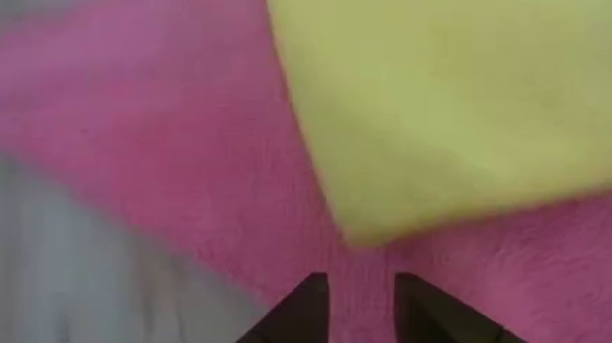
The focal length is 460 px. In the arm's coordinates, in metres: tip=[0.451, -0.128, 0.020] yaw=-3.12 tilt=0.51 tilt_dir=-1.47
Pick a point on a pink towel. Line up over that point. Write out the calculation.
Pink towel: pixel (125, 92)
Going straight down, the gripper lands at: (356, 286)
Error right in the image ≈ -0.071 m
Error up in the image ≈ 0.060 m
Image right, in the arm's axes = (cos(yaw), sin(yaw)) = (cos(-3.12), sin(-3.12)) = (-1.000, -0.022)
Image up, in the arm's axes = (-sin(yaw), cos(yaw)) = (0.022, -1.000)
Move = error right * image right + error up * image up = -0.071 * (-1.000, -0.022) + 0.060 * (0.022, -1.000) = (0.072, -0.058) m
Target = tip + move = (0.451, -0.128) + (0.072, -0.058) = (0.523, -0.186) m
Length of the move = sqrt(0.072^2 + (-0.058)^2) = 0.092 m
Lined up before the move (within 0.02 m)? 0.092 >= 0.02, so no
